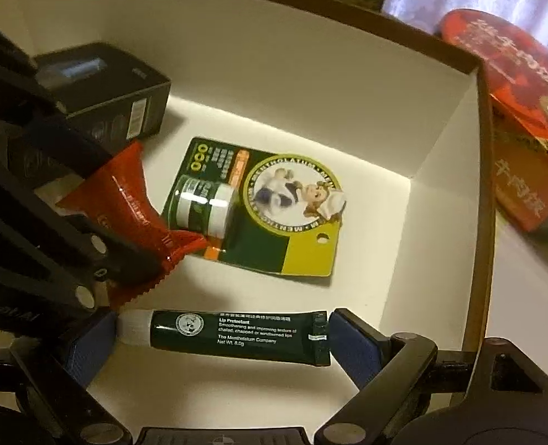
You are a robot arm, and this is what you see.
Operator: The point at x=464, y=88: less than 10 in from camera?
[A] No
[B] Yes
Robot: [B]
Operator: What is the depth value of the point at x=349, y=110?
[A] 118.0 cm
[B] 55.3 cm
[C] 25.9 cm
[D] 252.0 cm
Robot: [C]
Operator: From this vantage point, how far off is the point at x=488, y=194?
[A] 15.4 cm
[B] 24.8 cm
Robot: [A]
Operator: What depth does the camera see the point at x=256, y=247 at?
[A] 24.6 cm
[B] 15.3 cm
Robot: [A]
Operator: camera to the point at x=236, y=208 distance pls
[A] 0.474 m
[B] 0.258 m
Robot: [B]
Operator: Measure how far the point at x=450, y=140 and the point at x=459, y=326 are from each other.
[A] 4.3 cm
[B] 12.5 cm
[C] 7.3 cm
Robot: [B]
